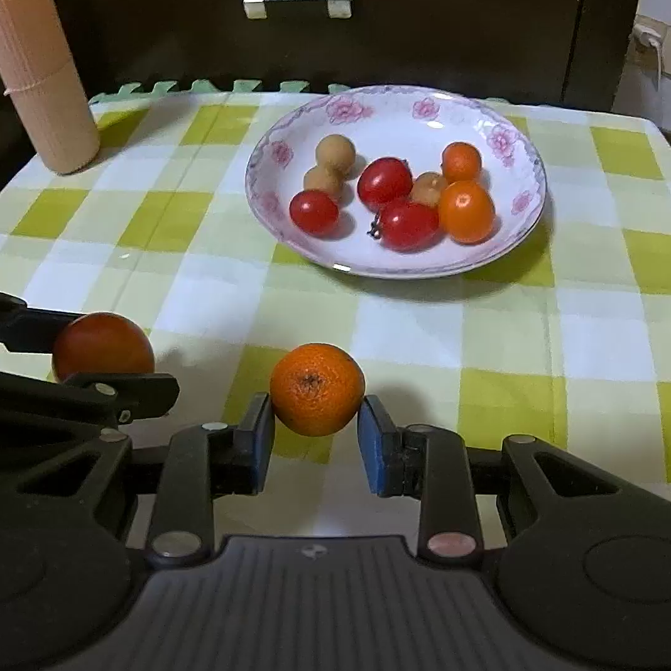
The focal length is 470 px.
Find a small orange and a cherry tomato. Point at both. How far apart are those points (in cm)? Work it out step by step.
Small orange: at (317, 386), depth ≈ 13.6 cm
Cherry tomato: at (314, 210), depth ≈ 25.8 cm
Offset in the image plane ≈ 7.4 cm
Depth offset = 25.8 - 13.6 = 12.2 cm
Total distance = sqrt(offset in the image plane^2 + depth offset^2) = sqrt(7.4^2 + 12.2^2) = 14.3 cm
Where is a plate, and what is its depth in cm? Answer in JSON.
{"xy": [387, 120], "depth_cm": 32.8}
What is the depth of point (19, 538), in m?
0.050
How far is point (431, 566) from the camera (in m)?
0.053
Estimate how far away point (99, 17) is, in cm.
38.2
